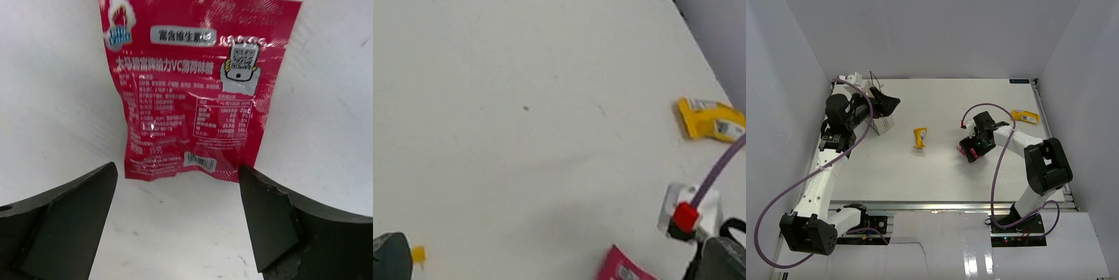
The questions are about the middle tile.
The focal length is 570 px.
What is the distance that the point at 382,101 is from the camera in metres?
0.549

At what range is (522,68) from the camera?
675 mm

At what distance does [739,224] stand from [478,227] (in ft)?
0.782

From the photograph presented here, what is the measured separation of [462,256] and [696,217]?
0.686ft

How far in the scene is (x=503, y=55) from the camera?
0.669 m

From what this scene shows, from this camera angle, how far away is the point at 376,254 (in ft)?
0.420

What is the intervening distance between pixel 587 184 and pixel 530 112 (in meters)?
0.104

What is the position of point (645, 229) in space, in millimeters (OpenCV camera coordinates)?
(98, 103, 640)

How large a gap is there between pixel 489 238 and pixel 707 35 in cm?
61.1

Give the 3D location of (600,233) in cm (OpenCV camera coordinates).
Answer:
(4.4, 10.1, 60.2)

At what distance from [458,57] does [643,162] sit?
10.03 inches

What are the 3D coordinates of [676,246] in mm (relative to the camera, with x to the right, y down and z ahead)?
(137, 125, 650)

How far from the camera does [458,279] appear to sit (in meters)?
0.489

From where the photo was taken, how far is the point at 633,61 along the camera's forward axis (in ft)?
2.628

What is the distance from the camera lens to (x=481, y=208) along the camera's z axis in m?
0.541

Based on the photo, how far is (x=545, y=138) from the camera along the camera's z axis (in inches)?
24.99

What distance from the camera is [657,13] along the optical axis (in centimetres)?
90.5

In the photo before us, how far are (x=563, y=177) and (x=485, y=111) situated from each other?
0.109 m
